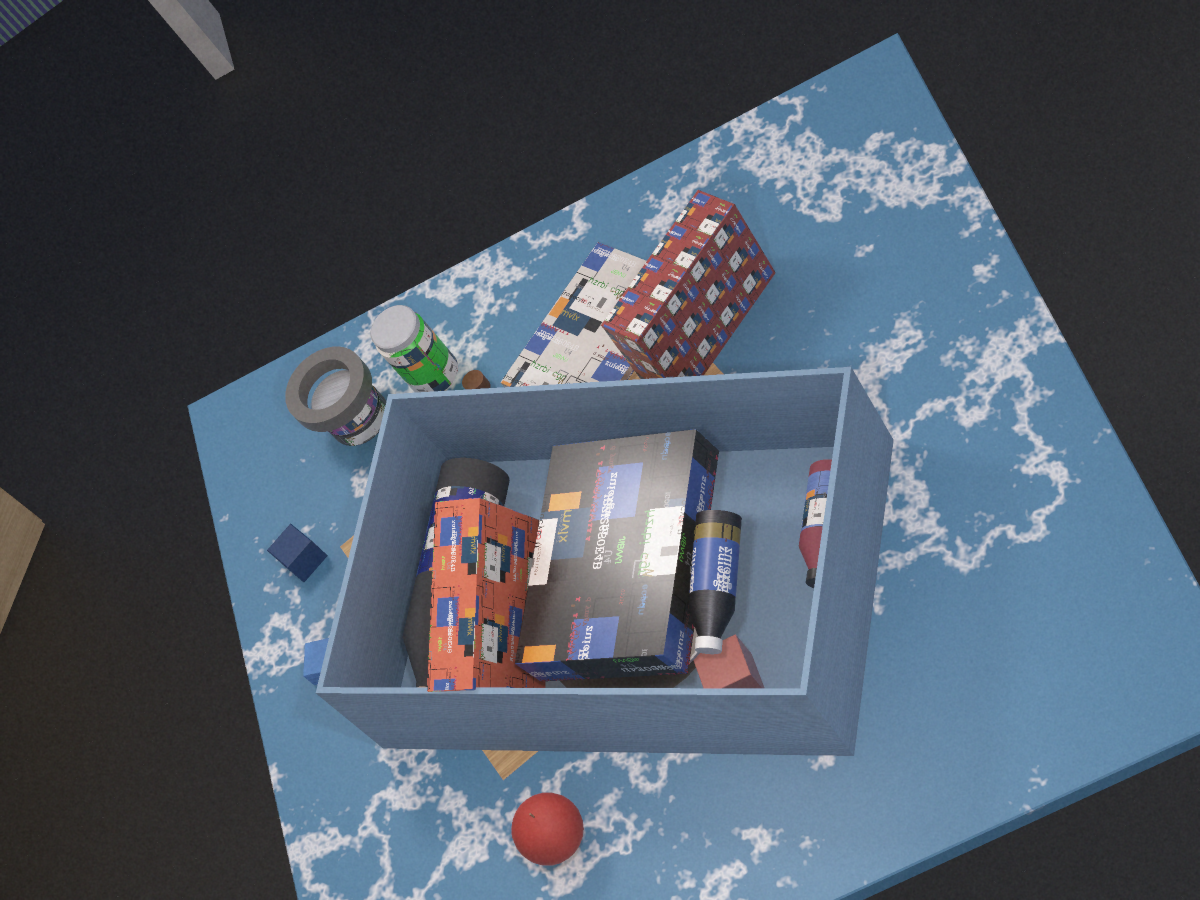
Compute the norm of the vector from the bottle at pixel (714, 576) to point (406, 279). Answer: 2.01m
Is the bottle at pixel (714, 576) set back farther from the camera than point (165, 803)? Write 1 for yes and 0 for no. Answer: 0
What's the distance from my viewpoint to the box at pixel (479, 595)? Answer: 2.56m
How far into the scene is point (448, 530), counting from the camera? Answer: 2.59m
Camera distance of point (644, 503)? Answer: 2.59m
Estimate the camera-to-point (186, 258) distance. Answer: 4.67m
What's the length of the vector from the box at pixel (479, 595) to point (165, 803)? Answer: 1.64m
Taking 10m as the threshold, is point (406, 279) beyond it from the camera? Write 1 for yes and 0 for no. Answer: 0
